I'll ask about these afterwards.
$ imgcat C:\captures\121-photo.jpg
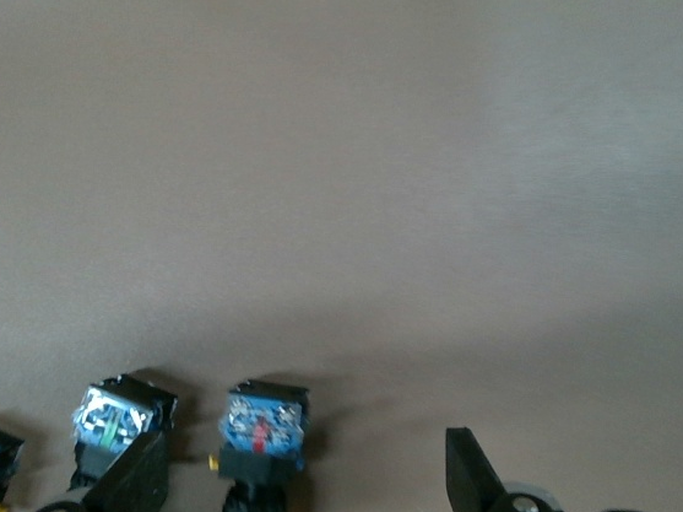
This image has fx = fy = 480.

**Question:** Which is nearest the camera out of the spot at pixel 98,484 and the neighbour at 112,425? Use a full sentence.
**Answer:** Of the spot at pixel 98,484 and the neighbour at 112,425, the shallower in depth is the spot at pixel 98,484.

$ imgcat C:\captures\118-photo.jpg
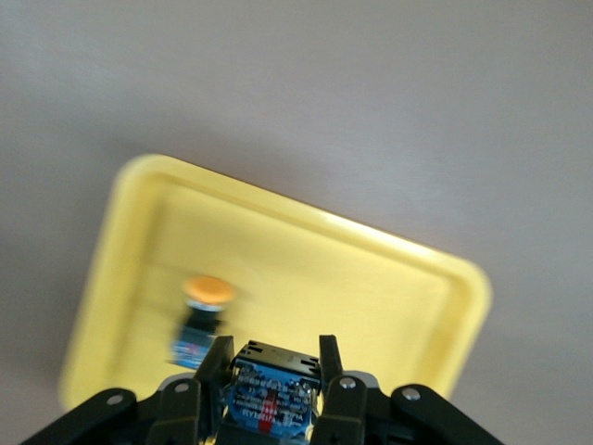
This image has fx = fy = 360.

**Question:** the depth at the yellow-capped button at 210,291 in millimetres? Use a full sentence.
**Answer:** In this image, the depth of the yellow-capped button at 210,291 is roughly 312 millimeters.

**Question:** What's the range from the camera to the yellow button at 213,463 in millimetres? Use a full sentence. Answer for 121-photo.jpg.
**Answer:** The camera is separated from the yellow button at 213,463 by 209 millimeters.

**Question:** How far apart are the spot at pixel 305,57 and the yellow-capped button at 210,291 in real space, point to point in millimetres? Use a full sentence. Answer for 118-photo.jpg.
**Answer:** A string stretched from the spot at pixel 305,57 to the yellow-capped button at 210,291 would measure 217 millimeters.

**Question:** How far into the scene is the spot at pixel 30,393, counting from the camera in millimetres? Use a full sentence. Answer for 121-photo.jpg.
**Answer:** The camera is separated from the spot at pixel 30,393 by 242 millimeters.

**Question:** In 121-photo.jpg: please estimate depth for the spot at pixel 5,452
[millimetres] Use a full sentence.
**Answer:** The spot at pixel 5,452 is at a depth of 231 millimeters.

